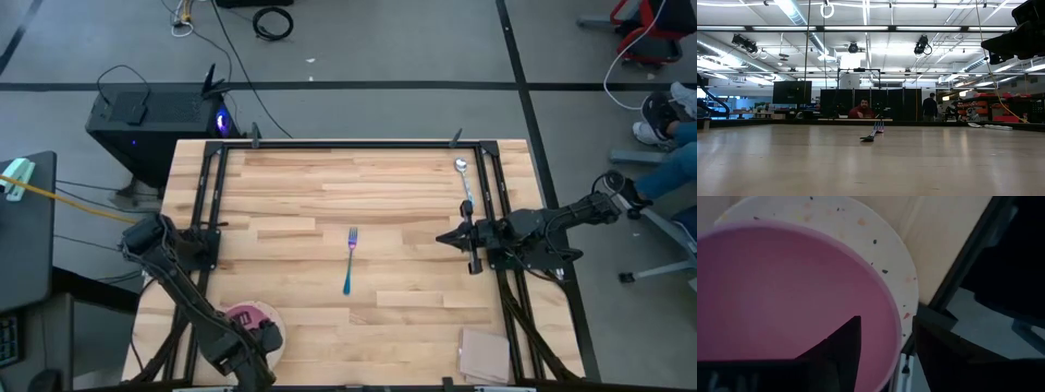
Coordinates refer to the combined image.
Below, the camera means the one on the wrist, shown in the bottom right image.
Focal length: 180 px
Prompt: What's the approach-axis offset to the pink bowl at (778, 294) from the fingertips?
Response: 0.064 metres.

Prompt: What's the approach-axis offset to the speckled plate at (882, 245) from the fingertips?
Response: 0.079 metres.

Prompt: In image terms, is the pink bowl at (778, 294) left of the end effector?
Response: Yes.

